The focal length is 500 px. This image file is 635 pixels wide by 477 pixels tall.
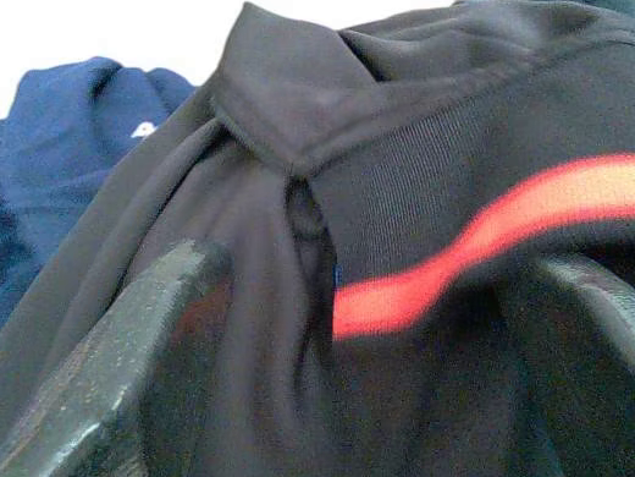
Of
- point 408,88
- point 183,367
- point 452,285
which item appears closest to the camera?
point 183,367

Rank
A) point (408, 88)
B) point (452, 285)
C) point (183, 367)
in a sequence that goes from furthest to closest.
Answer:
1. point (408, 88)
2. point (452, 285)
3. point (183, 367)

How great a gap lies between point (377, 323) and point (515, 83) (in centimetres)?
6.1

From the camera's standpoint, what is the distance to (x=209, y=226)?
131 millimetres

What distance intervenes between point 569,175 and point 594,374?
3.7cm

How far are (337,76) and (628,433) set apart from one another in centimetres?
11.4

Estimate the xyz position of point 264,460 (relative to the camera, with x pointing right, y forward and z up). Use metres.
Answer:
(-0.010, 0.099, -0.044)

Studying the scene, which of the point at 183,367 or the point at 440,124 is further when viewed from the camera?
the point at 440,124

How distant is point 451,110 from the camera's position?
0.110 metres

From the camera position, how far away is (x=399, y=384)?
10.1cm

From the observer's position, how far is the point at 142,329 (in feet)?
0.222

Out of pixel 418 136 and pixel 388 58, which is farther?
pixel 388 58

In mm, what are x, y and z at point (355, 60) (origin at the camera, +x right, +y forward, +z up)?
(12, 148, 54)

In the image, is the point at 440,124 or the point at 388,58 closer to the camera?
the point at 440,124

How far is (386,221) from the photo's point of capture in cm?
10.8

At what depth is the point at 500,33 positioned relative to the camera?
13.4 centimetres

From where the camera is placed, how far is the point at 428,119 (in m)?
0.111

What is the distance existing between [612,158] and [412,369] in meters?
0.055

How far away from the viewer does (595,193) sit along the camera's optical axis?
0.271ft

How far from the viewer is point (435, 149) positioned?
108 millimetres

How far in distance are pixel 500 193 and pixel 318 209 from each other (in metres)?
0.046

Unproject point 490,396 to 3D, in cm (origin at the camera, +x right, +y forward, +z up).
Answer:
(3.4, 9.7, -3.1)

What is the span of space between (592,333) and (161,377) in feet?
0.198
